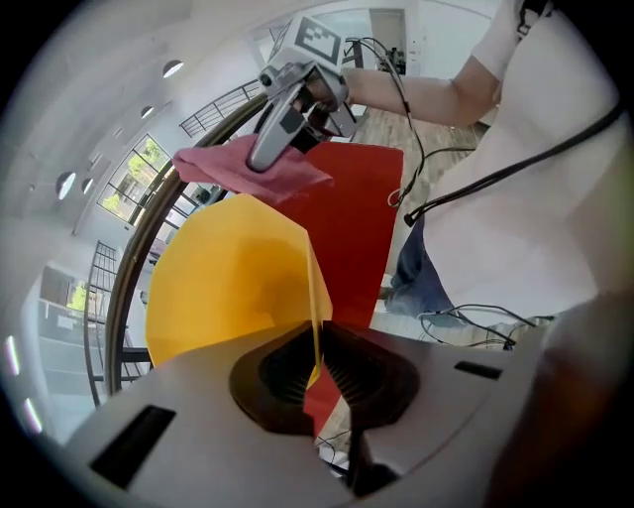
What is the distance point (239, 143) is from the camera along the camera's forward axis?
136 mm

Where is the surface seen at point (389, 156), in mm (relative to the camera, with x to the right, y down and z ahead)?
(292, -376, 512)

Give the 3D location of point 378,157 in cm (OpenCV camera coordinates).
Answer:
(24.6, -36.9, 51.9)

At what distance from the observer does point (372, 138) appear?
1.814 metres

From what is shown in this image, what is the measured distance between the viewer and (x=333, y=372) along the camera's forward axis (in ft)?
0.292

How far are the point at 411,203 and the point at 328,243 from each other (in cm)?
132.8

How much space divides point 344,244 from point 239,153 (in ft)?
1.111

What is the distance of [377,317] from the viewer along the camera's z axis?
1027mm

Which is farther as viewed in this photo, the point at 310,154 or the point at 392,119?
the point at 392,119

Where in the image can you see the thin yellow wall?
(315, 299)

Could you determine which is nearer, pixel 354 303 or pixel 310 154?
pixel 354 303

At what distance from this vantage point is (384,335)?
0.070 m

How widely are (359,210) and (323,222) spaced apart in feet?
0.387

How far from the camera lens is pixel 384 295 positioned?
39.83 inches

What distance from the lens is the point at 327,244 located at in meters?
0.431

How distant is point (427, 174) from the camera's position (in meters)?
1.396

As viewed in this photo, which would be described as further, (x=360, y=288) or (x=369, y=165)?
(x=369, y=165)

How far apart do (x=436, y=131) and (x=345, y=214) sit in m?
2.846
